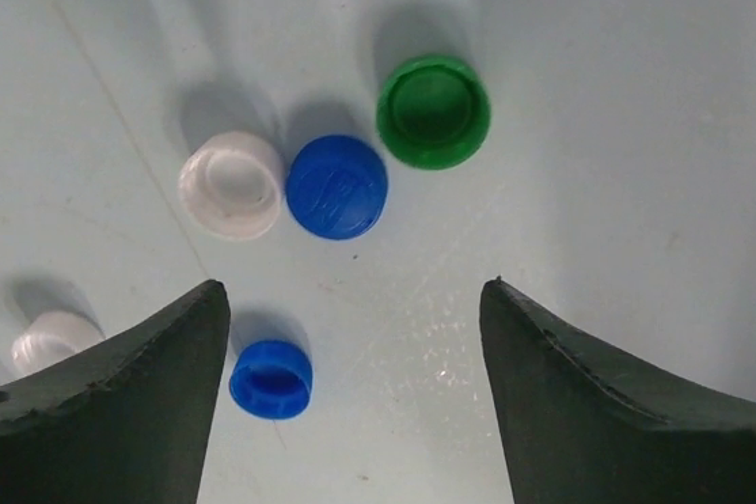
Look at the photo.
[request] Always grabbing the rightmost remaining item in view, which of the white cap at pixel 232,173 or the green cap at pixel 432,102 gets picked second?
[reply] the white cap
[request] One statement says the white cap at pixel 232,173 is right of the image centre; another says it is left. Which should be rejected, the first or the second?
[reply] the first
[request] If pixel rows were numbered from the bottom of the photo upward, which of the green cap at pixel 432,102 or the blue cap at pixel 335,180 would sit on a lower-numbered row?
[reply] the blue cap
